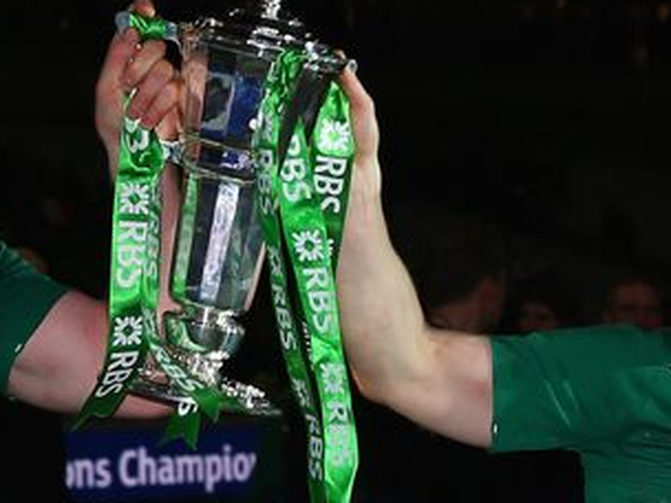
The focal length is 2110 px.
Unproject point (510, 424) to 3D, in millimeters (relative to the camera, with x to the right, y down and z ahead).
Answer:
(294, 290, 3533)

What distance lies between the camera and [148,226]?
3.22 metres

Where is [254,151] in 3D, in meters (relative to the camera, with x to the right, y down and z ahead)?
(-0.11, -0.14, 2.92)

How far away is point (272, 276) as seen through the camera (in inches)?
123

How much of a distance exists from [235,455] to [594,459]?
36.0ft

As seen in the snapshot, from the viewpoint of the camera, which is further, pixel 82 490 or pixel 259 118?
pixel 82 490

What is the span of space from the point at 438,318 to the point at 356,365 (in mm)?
3336

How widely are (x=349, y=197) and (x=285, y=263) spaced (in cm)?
14

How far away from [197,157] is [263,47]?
0.21 metres

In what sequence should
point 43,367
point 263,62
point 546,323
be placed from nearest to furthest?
point 263,62 < point 43,367 < point 546,323

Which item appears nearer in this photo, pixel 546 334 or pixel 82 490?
pixel 546 334

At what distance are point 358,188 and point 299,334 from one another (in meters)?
0.24

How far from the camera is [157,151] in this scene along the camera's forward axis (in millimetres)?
3184

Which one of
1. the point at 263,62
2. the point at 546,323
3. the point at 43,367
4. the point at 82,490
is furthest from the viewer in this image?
the point at 82,490

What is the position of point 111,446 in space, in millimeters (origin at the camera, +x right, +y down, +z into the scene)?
(-1522, 1327, 14250)

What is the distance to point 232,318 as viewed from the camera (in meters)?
3.02

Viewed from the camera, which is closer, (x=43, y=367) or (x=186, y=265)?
(x=186, y=265)

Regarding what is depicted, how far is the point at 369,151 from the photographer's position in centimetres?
309

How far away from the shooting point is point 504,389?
352 cm

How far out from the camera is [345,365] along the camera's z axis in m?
3.12

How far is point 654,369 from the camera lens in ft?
12.0

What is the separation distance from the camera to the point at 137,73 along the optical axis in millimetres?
3129

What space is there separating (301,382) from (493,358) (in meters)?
0.57
